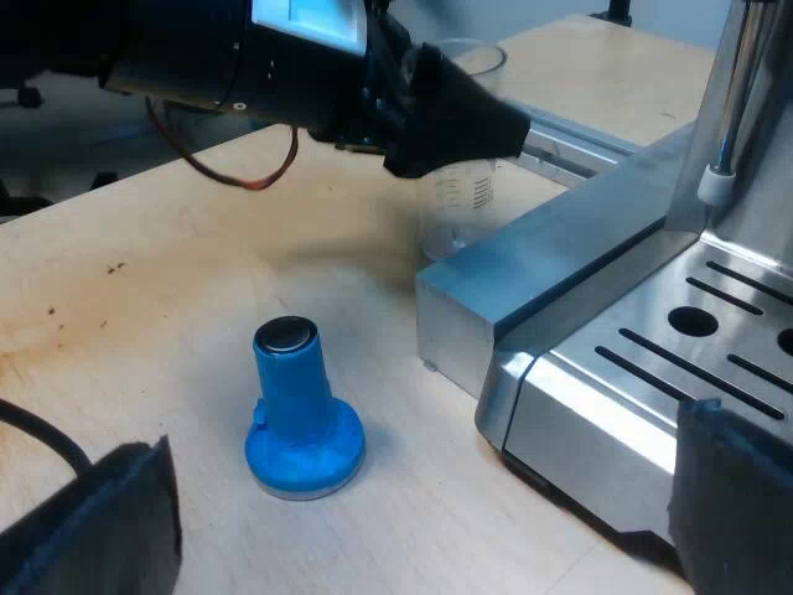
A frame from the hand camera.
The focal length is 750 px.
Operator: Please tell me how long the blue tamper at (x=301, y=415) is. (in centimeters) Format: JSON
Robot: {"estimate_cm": 7.5}
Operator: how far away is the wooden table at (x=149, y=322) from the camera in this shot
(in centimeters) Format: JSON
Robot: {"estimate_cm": 40.7}
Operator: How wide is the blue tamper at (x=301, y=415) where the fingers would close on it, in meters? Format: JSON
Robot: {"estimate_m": 0.042}
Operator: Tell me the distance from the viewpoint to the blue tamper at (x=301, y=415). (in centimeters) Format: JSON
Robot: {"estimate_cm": 29.9}
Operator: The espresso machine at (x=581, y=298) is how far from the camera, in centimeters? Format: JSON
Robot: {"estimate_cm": 32.5}
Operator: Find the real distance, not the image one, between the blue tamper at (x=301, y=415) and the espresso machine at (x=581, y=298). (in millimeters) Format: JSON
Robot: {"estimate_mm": 128}
